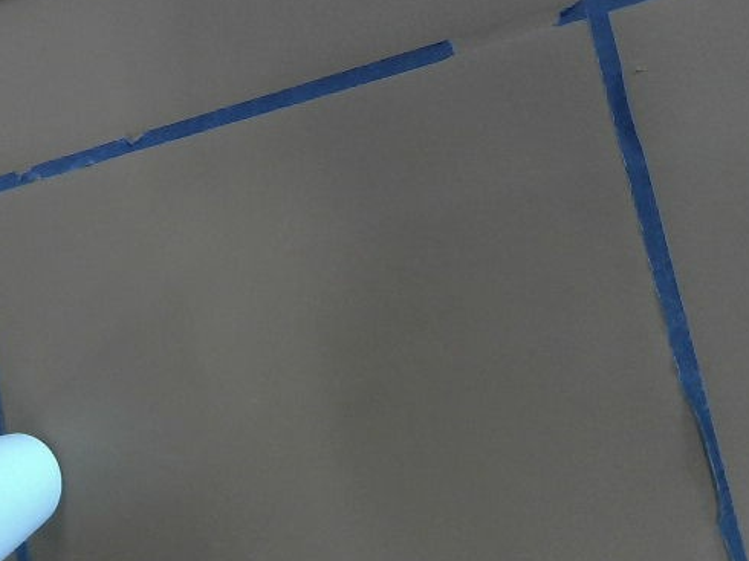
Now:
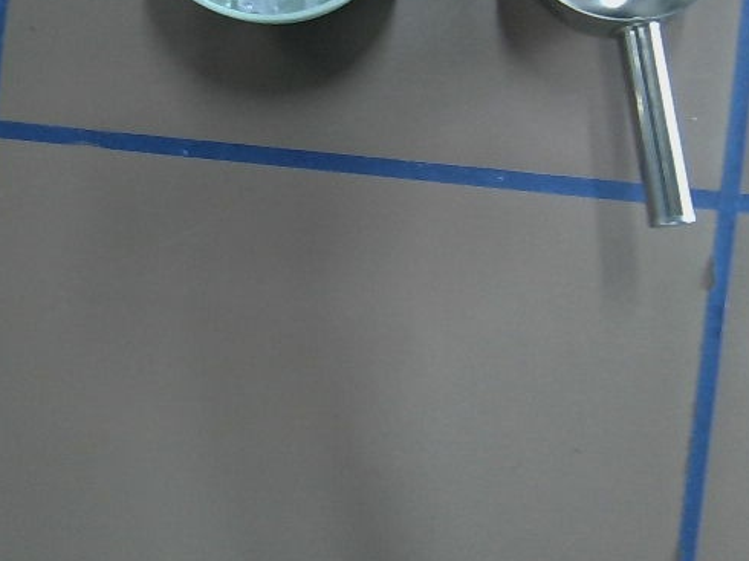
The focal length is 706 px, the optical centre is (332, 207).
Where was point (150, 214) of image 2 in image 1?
out of view
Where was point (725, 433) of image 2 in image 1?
out of view
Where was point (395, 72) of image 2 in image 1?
out of view
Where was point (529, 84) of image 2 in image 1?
out of view
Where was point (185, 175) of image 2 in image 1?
out of view
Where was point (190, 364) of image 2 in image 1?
out of view
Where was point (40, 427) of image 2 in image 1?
out of view
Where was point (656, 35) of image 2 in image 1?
out of view
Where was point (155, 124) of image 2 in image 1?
out of view
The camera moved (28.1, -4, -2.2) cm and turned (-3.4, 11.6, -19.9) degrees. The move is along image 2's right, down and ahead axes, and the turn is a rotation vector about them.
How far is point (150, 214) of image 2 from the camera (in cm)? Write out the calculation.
Same point in image 1: out of view, so can't triangulate
Depth ≈ 38.5 cm
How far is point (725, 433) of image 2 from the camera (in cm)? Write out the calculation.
Same point in image 1: out of view, so can't triangulate
Depth ≈ 36.8 cm
